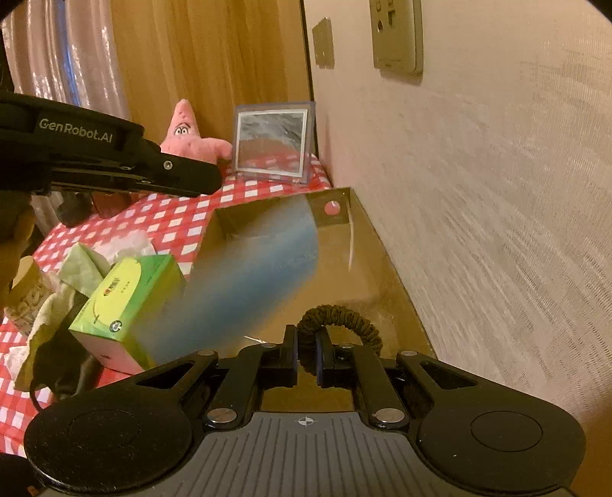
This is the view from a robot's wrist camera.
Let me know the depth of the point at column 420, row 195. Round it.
19cm
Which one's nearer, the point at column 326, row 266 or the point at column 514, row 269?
The point at column 514, row 269
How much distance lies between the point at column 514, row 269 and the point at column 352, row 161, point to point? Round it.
32cm
